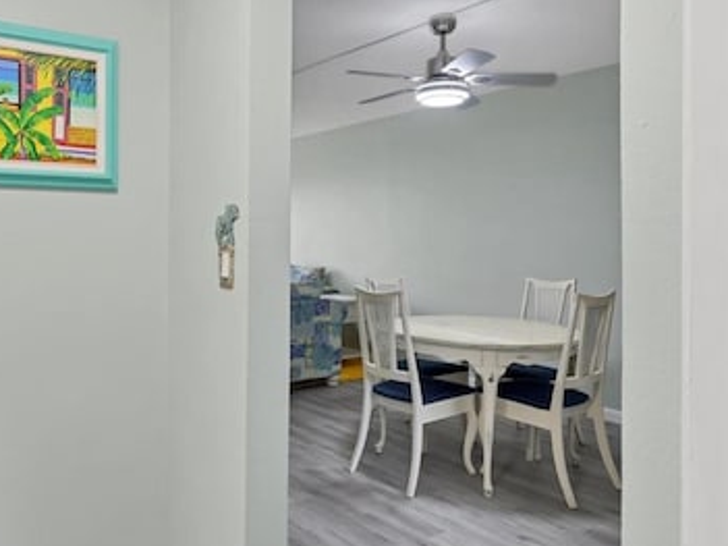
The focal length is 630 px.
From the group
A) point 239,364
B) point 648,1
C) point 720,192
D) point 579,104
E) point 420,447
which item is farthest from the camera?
point 579,104

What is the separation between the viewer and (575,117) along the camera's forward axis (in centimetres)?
520

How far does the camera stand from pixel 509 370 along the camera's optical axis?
166 inches

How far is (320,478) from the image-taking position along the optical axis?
3556 millimetres

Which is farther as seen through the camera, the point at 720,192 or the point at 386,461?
the point at 386,461

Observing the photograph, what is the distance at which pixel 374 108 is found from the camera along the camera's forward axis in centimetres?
640

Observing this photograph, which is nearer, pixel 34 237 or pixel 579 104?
pixel 34 237

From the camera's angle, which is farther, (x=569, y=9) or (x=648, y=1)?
(x=569, y=9)

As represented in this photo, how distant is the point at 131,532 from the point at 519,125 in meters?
4.63

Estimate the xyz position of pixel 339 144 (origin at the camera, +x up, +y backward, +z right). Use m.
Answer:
(1.53, -7.47, -0.33)

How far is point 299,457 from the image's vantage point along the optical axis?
385 centimetres

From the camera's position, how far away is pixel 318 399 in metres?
5.25

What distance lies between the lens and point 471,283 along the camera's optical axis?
5956mm

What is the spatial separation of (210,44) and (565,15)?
269cm

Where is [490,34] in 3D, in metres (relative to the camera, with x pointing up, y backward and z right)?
(1.52, -4.12, 0.77)

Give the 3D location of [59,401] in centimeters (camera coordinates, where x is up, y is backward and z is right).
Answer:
(-40, -183, -94)

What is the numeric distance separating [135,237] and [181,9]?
2.46 ft

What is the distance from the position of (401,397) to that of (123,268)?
2020 mm

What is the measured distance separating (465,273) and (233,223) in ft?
14.7

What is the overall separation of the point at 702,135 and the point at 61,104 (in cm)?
172

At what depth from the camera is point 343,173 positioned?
7.42 meters

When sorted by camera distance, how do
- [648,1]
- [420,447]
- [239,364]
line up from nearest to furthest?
[648,1], [239,364], [420,447]

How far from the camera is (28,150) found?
1716 mm
